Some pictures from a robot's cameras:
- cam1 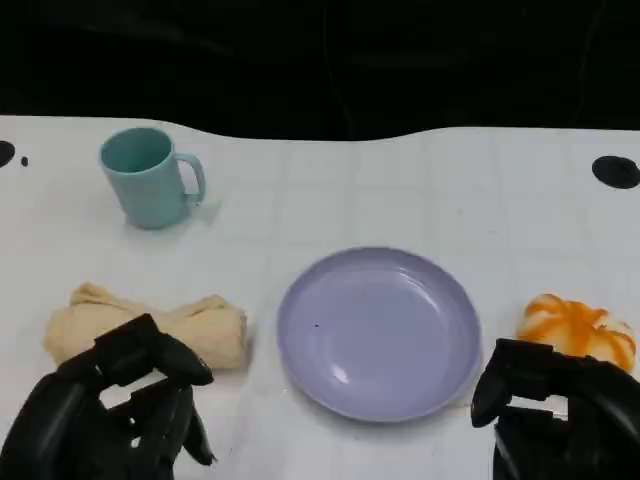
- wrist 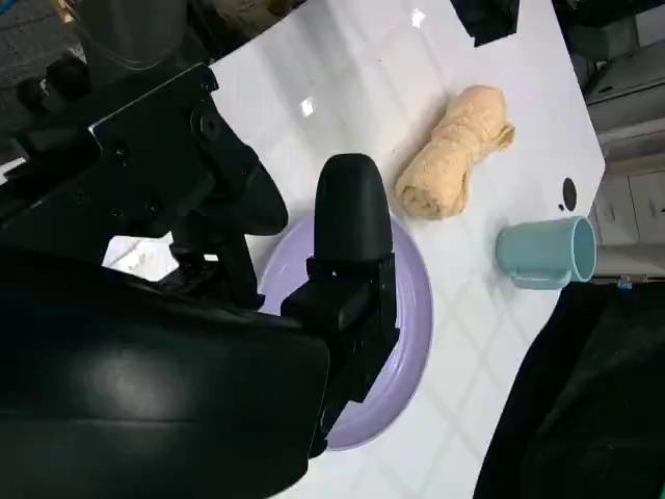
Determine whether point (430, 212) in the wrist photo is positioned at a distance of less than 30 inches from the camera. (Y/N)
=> Y
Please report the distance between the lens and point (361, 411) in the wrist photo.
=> ~15.1 inches
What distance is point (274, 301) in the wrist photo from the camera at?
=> ~12.9 inches
